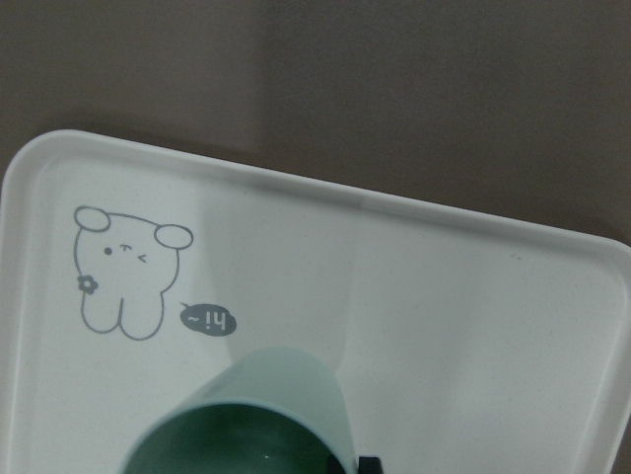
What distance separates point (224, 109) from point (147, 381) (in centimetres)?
14.3

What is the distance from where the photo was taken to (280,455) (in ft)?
0.732

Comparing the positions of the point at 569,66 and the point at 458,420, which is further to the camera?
the point at 458,420

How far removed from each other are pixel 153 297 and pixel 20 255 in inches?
2.68

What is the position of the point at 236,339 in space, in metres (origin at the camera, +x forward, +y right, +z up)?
(0.227, -0.040, -0.052)

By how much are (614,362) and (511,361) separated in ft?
0.160

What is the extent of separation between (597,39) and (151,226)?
0.728 feet

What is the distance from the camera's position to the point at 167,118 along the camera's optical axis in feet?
0.713

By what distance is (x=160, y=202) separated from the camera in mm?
219

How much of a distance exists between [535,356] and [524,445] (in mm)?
47

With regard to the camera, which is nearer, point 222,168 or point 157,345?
point 222,168

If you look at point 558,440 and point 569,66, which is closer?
point 569,66

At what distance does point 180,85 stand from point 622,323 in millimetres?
237

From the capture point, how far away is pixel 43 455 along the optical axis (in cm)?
24.1

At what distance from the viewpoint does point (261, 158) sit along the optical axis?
217 mm

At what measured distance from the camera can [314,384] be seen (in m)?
0.217

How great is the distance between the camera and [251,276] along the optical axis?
22.2 centimetres

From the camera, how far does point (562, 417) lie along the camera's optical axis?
22.3 cm

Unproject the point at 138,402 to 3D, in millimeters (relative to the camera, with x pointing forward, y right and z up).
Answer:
(235, -92, -86)

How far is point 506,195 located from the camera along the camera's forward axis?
0.698 feet

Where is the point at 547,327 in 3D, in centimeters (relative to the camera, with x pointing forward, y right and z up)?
(21.7, 11.1, -4.4)
